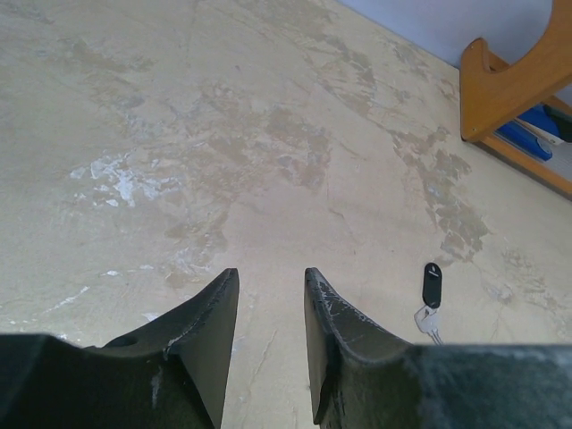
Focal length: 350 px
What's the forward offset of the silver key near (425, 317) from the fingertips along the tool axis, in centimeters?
About 7.3 cm.
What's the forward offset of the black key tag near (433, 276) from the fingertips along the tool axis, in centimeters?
About 11.4 cm.
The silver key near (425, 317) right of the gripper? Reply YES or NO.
YES.
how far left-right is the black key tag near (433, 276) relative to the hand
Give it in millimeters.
Right by 158 mm.
